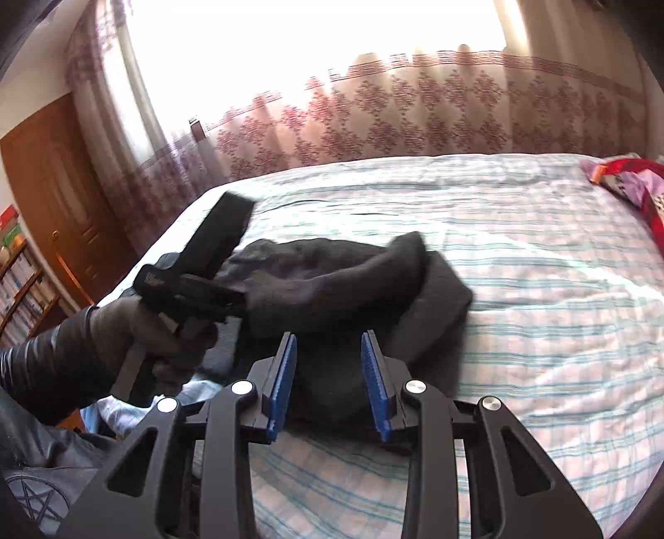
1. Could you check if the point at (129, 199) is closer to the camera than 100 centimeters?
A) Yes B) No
B) No
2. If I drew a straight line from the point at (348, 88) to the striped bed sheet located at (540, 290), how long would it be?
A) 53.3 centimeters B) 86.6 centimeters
B) 86.6 centimeters
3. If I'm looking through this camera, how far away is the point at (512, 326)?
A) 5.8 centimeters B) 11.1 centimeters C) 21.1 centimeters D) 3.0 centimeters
C) 21.1 centimeters
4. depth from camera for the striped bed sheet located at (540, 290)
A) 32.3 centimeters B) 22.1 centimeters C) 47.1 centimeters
B) 22.1 centimeters
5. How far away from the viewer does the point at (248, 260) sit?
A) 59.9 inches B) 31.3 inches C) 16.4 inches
C) 16.4 inches
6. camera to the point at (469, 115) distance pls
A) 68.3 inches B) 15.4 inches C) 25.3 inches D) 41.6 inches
C) 25.3 inches
